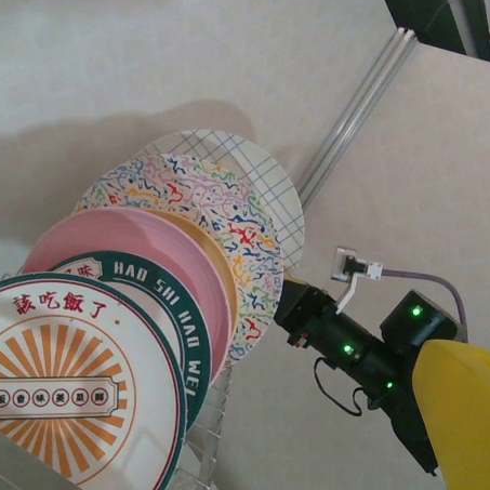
The medallion plate at [58, 382] would end up on which side, right or left, if the picture were turned through 180°?
right
Which way should I slide the crop box to centre the medallion plate at [58, 382], right or left?
left
